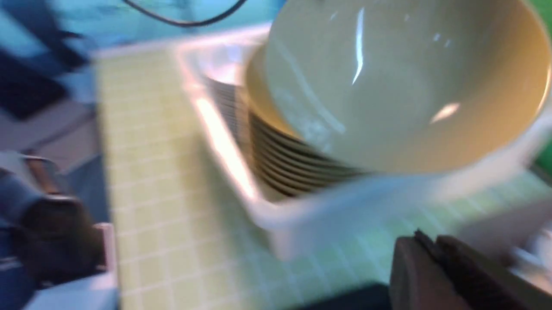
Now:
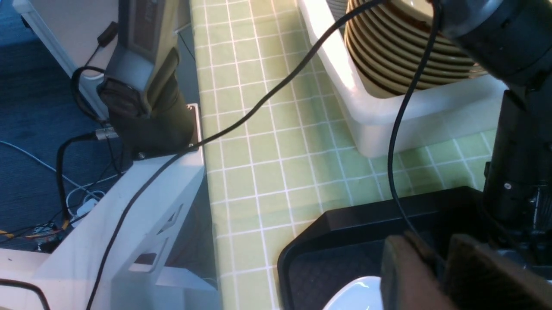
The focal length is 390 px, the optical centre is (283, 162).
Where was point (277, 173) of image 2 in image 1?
[194, 288]
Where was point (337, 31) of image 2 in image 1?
[237, 147]
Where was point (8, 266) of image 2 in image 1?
out of view
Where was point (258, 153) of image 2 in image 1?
[176, 268]
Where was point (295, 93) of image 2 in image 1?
[209, 204]
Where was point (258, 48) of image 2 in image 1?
[172, 165]
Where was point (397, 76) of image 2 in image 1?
[293, 182]
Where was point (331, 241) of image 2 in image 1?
out of view
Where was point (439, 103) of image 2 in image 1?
[333, 204]
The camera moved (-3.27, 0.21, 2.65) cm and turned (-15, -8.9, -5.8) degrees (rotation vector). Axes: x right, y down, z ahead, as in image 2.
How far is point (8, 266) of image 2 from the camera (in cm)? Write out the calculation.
Same point in image 1: out of view, so can't triangulate
Depth by eye ≈ 51.0 cm
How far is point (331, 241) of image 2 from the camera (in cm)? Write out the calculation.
Same point in image 1: out of view, so can't triangulate
Depth by eye ≈ 44.5 cm
